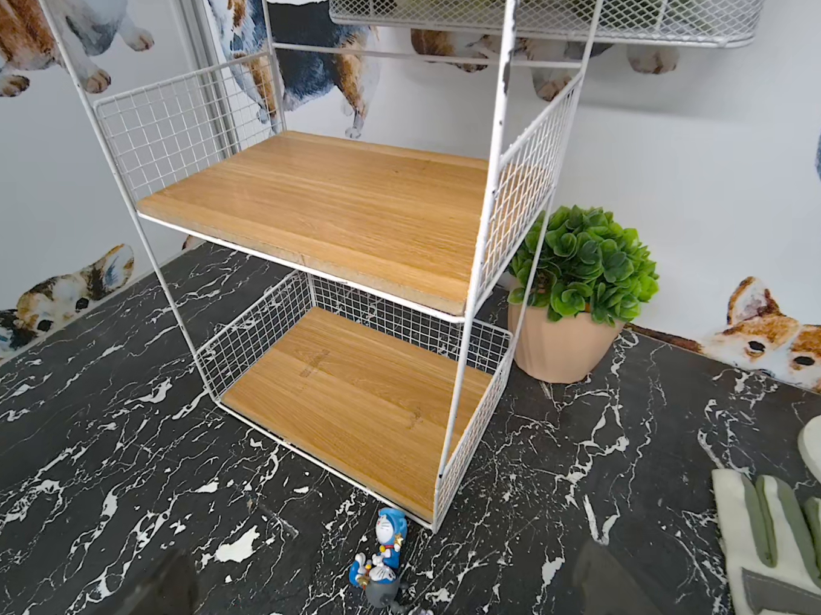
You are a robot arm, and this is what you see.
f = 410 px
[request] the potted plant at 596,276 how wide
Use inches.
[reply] Maybe 4 inches.
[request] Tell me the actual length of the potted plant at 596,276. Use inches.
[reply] Approximately 7 inches.
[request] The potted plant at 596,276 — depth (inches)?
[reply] It's roughly 15 inches from the lens.
